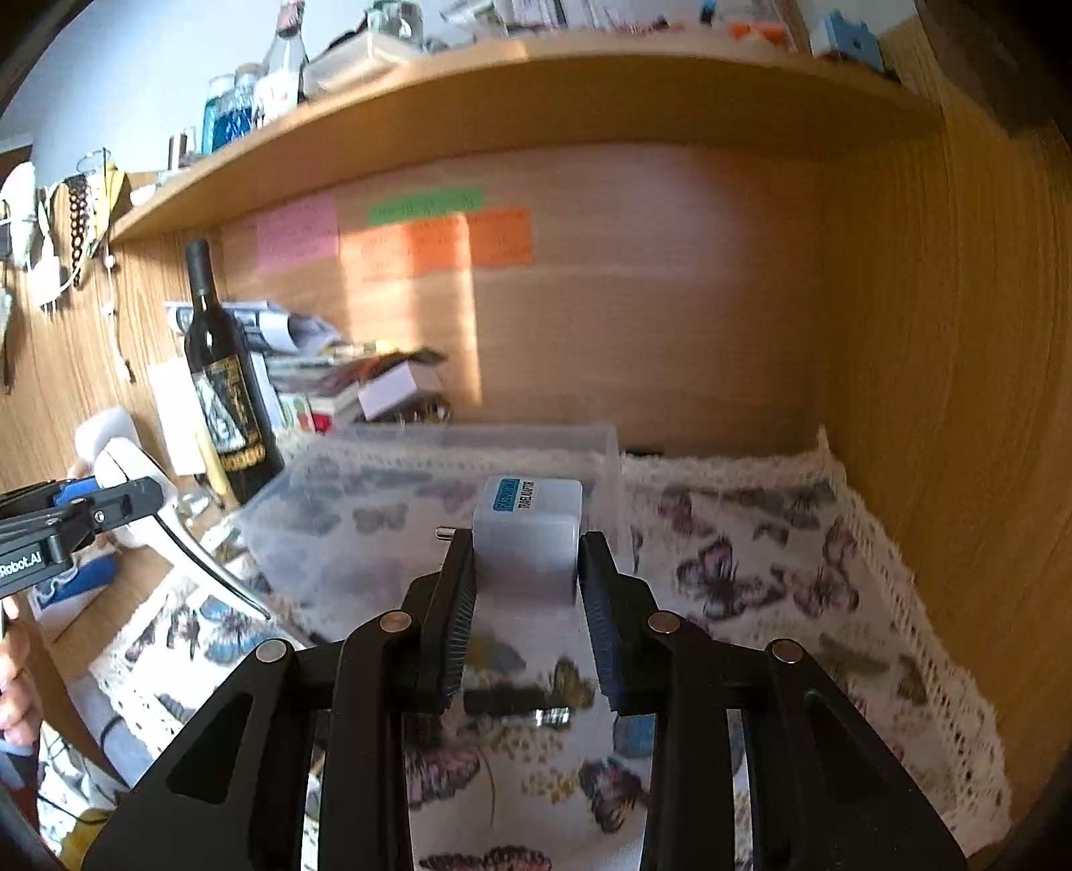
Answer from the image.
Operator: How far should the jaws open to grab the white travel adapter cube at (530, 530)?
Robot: 2.8 cm
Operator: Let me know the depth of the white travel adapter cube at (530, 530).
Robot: 10.6 cm
